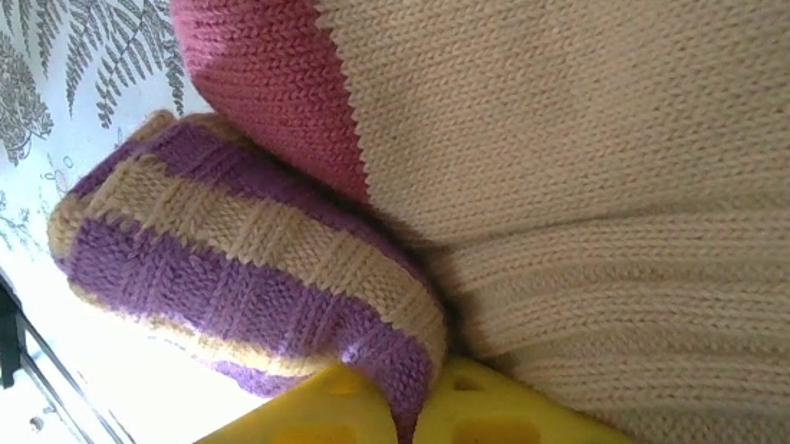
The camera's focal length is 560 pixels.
Question: Before approaching the sock at (187, 236), how far must I move horizontally and vertically to be lined up (mm)? Return JSON. Positive means right and down.
Answer: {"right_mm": -30, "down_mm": -32}

